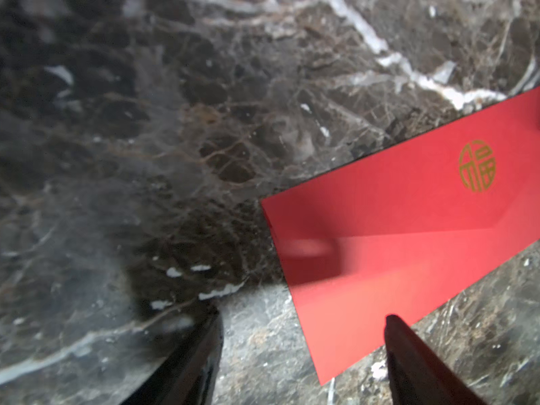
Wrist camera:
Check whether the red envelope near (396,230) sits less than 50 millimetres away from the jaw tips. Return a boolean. false
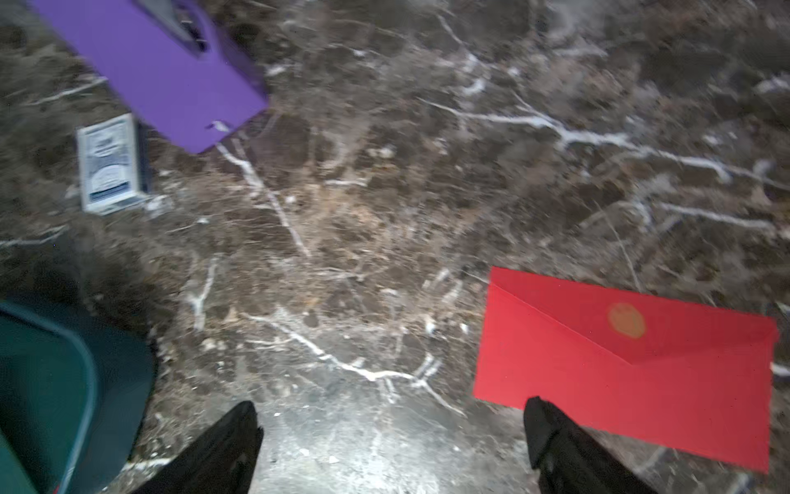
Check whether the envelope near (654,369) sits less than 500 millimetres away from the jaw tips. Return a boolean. true
